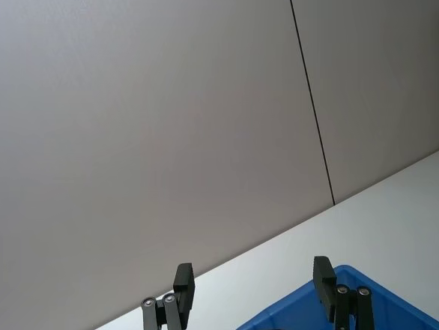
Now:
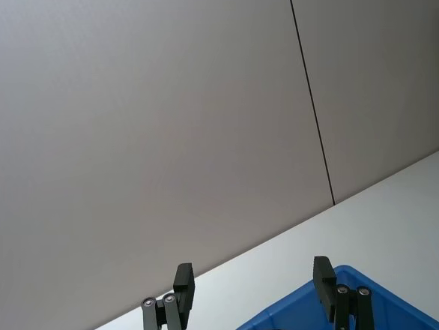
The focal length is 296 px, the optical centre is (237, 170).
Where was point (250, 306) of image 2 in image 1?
[250, 306]
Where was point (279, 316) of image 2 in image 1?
[279, 316]
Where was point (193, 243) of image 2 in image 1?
[193, 243]
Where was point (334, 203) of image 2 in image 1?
[334, 203]
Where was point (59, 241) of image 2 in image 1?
[59, 241]
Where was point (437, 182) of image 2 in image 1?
[437, 182]
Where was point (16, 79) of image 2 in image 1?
[16, 79]
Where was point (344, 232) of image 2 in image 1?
[345, 232]
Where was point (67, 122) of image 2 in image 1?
[67, 122]
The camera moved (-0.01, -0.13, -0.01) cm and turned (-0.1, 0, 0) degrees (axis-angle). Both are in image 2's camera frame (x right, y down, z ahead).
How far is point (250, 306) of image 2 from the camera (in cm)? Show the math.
Match in image 1: (250, 306)
Lens distortion: small
Without the rotation = (250, 306) rotated by (0.1, 0, 0) degrees = (250, 305)
Disparity in y = 305 - 306 = -1 px, too small to triangulate
Depth: about 46.4 cm
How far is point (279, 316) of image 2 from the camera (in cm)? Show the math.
Match in image 1: (279, 316)
Lens distortion: small
Without the rotation = (279, 316) rotated by (0.1, 0, 0) degrees = (279, 315)
Disparity in y = 315 - 316 = -1 px, too small to triangulate
Depth: about 35.2 cm
